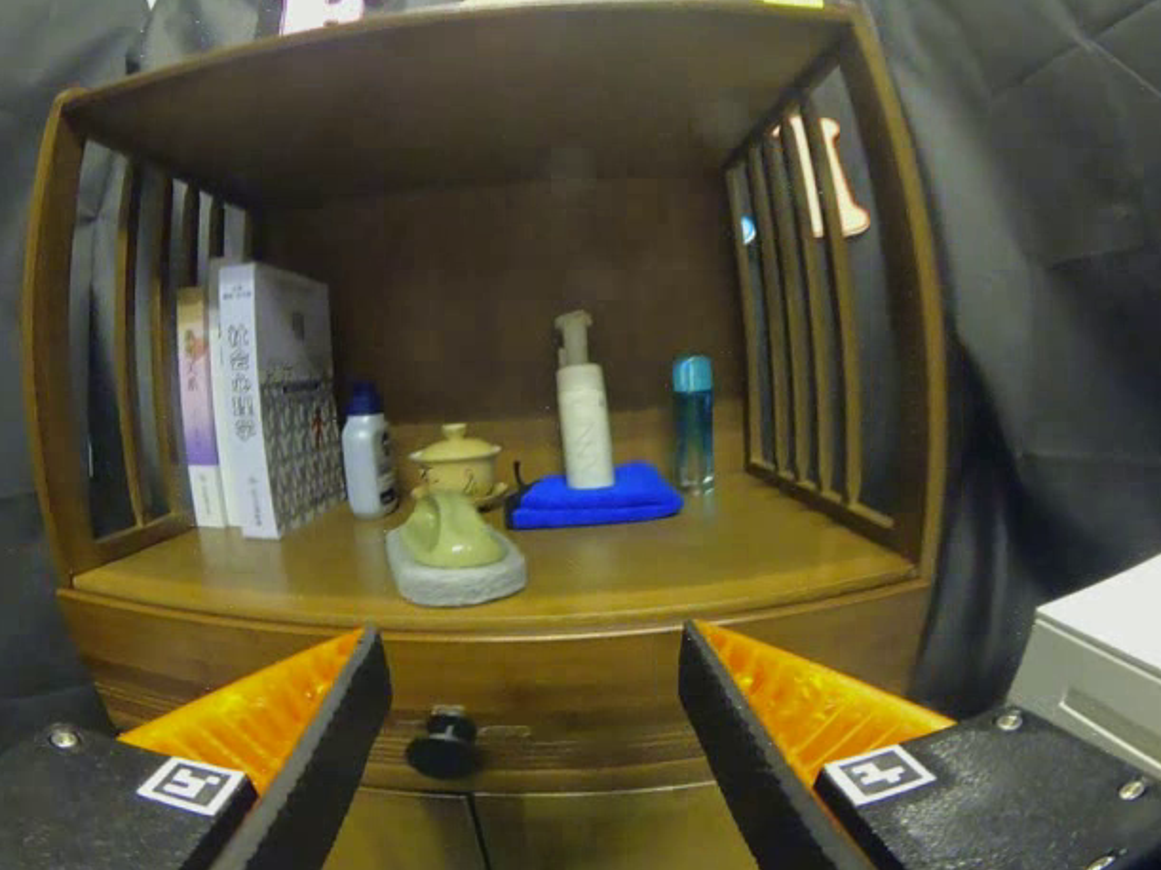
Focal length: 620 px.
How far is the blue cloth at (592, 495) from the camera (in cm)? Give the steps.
Real size ≈ 12.3 cm
Edge pixels: (519, 503), (672, 488)
Size in pixels = √((672 − 519)² + (503 − 488)²) = 154 px
Distance = focal length × real size ÷ size in pixels = 620 × 12.3 ÷ 154 = 49.5 cm
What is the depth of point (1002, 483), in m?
0.85
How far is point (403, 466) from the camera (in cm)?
64.0
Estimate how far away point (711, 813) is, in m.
0.28
